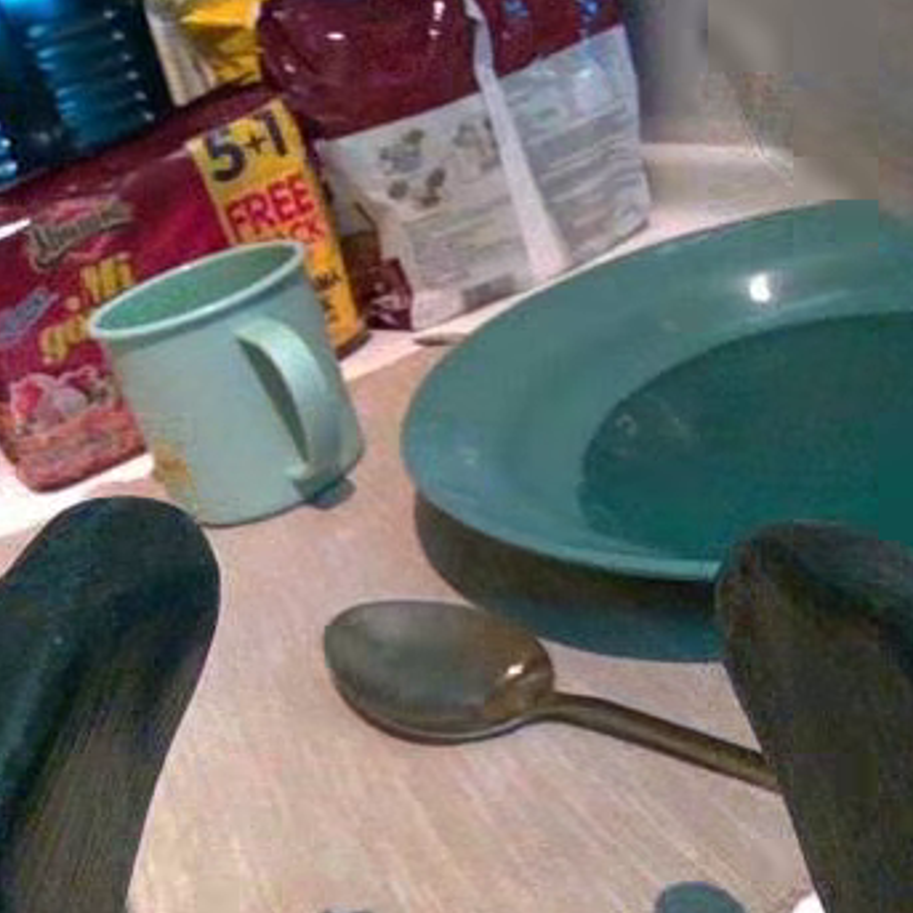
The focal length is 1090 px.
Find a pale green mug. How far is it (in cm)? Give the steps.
Pixel: (216, 347)
Endpoints: (137, 420), (334, 354)
Size in the image = √((334 - 137)² + (420 - 354)²) = 208 px
Actual size ≈ 7.1 cm
Distance = focal length · actual size / size in the image = 1090 · 7.1 / 208 = 37.2 cm
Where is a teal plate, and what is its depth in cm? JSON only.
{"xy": [690, 416], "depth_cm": 32.8}
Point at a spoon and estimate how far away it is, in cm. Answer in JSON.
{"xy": [435, 669], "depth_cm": 25.9}
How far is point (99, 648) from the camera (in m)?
0.075
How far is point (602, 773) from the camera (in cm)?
22.2
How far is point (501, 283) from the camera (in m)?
0.505
